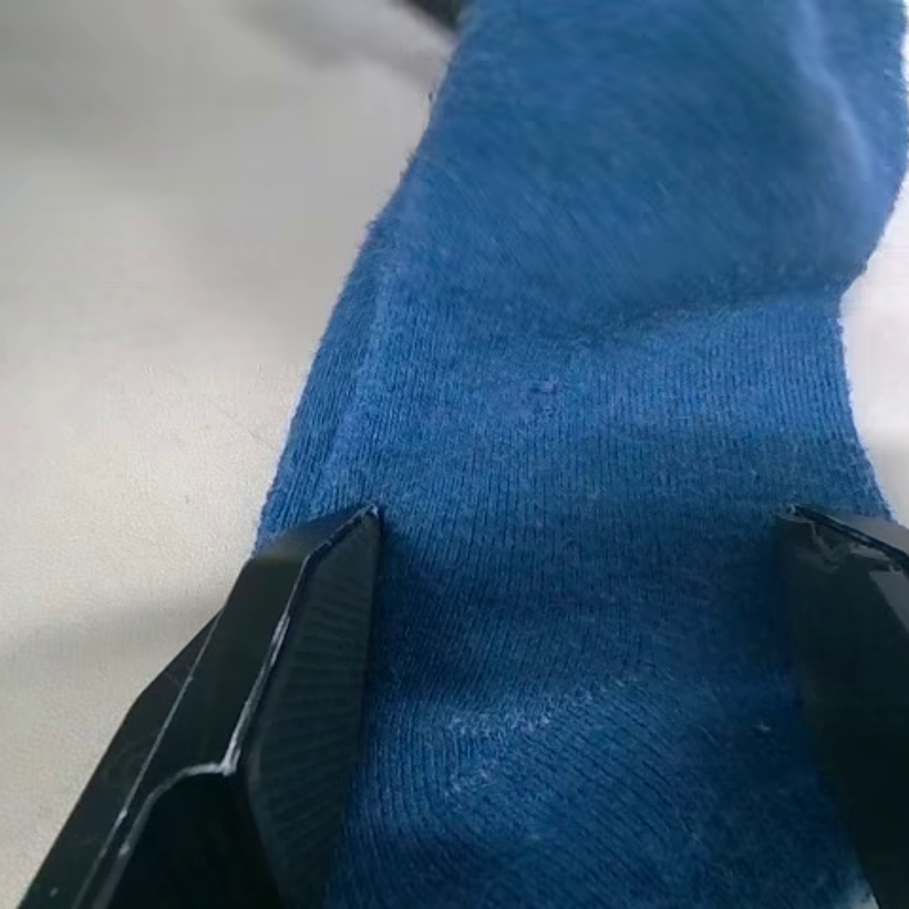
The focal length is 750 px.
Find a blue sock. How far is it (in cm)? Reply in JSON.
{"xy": [578, 379], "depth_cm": 10.7}
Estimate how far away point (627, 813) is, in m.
0.083
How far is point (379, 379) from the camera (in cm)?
10.5
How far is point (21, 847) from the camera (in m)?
0.086
